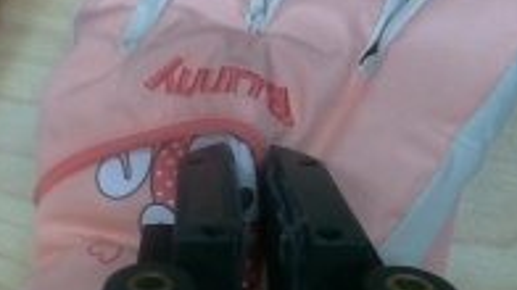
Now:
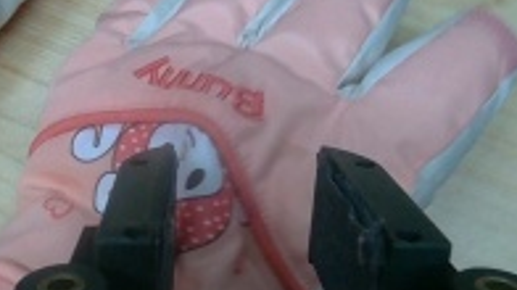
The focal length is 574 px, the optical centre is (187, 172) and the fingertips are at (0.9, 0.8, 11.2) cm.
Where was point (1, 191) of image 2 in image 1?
[3, 233]
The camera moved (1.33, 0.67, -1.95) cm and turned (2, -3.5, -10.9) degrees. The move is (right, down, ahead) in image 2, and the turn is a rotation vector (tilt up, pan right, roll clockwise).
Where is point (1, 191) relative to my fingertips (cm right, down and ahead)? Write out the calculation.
Same point in image 1: (3, 233)
Lens distortion: small
With the camera's turn undone = (3, 233) rotated by (-2, 3.5, 10.9) degrees = (30, 220)
Parallax in x = 30 − 1 = 29 px
Pixels from centre = 30 − 187 = -157 px
Depth = (focal length × move right − pixels from centre × move ahead) ÷ parallax = (574 × 1.33 − (-157) × (-1.95)) ÷ 29 = (763.42 − 306.15) ÷ 29 = 457.27 ÷ 29 = 15.8 cm
Right of the camera = (x − centre x) × depth ÷ focal length = (1 − 187) × 15.8 ÷ 574 = -5.1 cm
Down from the camera = (y − centre y) × depth ÷ focal length = (191 − 172) × 15.8 ÷ 574 = 0.5 cm
Offset = (right, down, depth) − fingertips = (-5.1, 0.5, 15.8) − (0.9, 0.8, 11.2) = (-6.0, -0.3, 4.6) cm
Between the fingers? no
